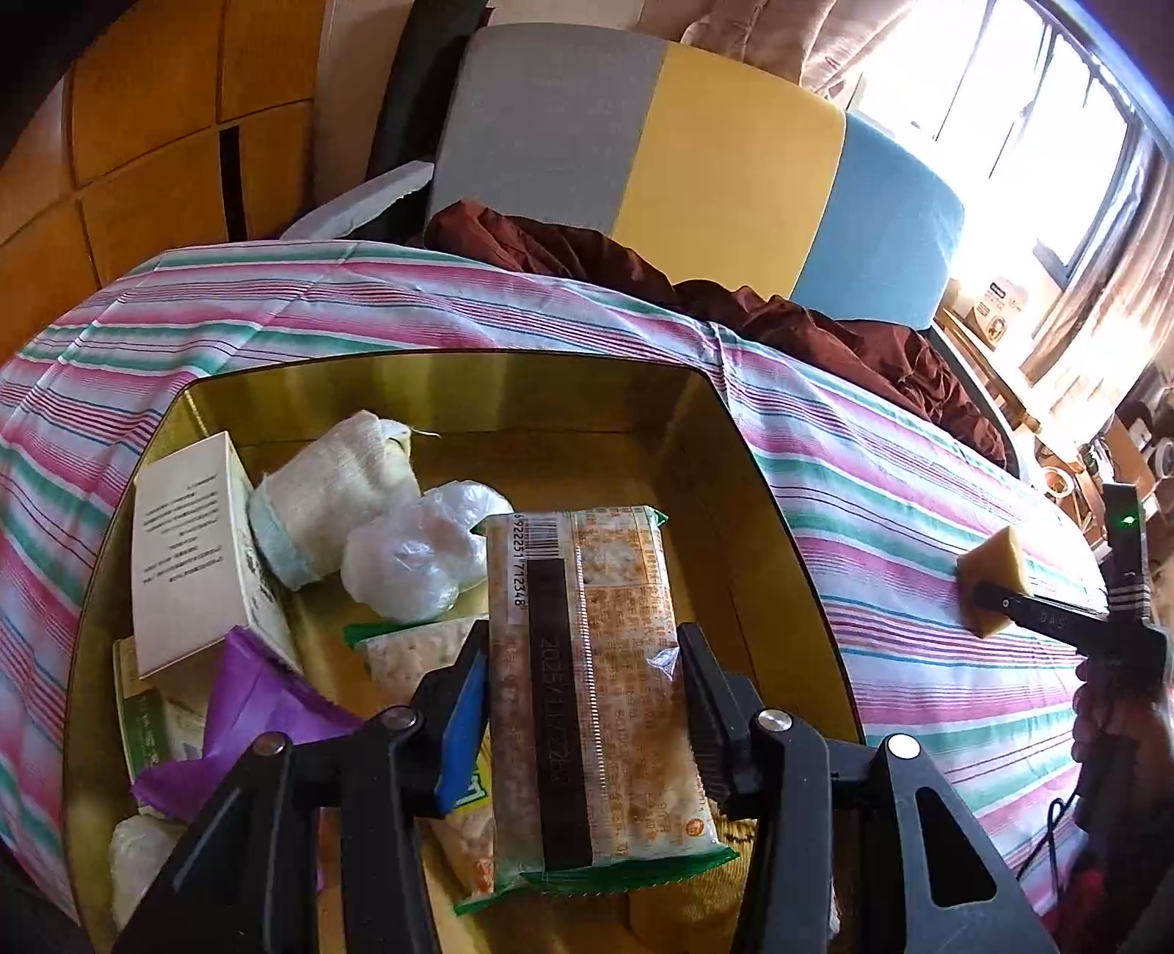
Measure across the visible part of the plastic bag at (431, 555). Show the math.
Physical size ≈ 3.9 cm
Edge pixels: (406, 505), (455, 600)
Apparent size = √((455 - 406)² + (600 - 505)²) = 107 px
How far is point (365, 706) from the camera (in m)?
0.14
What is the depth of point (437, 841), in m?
0.11
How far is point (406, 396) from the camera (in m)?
0.20
